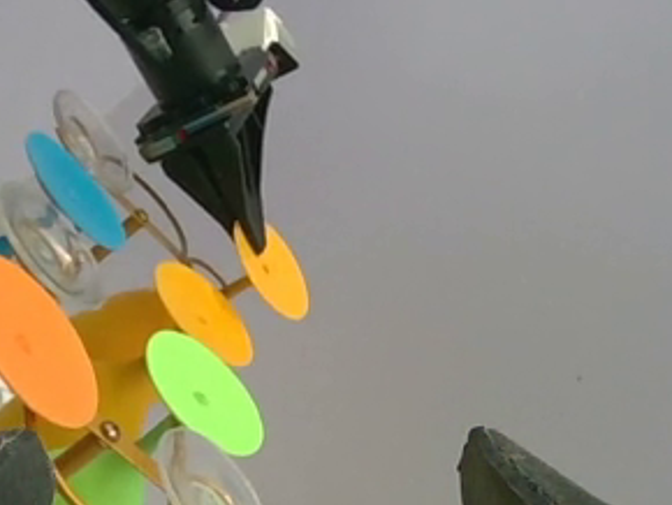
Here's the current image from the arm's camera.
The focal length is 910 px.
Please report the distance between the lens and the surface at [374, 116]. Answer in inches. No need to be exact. 35 inches
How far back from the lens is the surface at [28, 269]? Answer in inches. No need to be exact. 14 inches
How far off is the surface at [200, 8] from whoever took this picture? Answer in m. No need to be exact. 0.54 meters
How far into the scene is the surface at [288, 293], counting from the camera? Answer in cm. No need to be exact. 58 centimeters
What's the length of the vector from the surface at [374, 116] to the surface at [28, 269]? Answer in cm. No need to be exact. 56 centimeters
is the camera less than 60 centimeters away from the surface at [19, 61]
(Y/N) N
